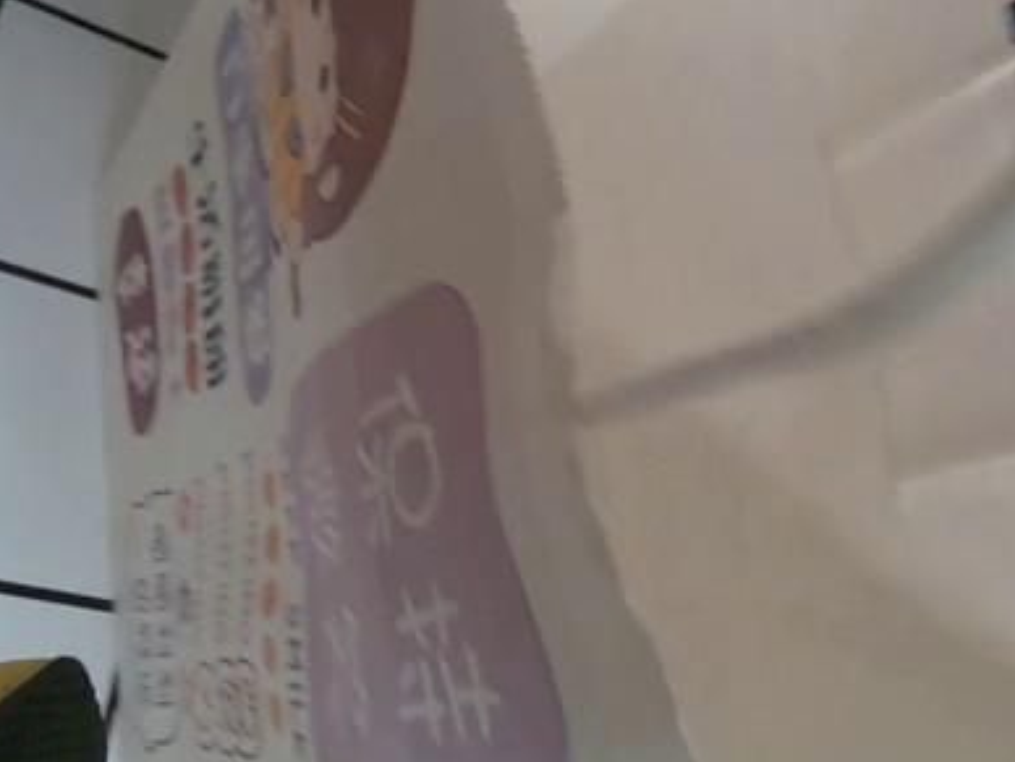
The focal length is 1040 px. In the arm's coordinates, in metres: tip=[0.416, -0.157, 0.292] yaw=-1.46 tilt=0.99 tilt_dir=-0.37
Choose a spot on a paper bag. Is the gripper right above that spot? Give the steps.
Paper bag: pixel (500, 674)
Spot straight below the gripper: (28, 725)
Error right in the picture ≈ 0.016 m
Error up in the picture ≈ 0.005 m
Picture right, in the arm's axes = (cos(yaw), sin(yaw)) = (cos(-1.46), sin(-1.46)) = (0.111, -0.994)
Picture up, in the arm's axes = (-sin(yaw), cos(yaw)) = (0.994, 0.111)
Move = error right · picture right + error up · picture up = 0.016 · (0.111, -0.994) + 0.005 · (0.994, 0.111) = (0.007, -0.015) m
New position = tip + move = (0.416, -0.157) + (0.007, -0.015) = (0.423, -0.172) m
Distance to move = √(0.007² + (-0.015)²) = 0.017 m
Lined up (within 0.02 m)? 0.017 < 0.02, so yes
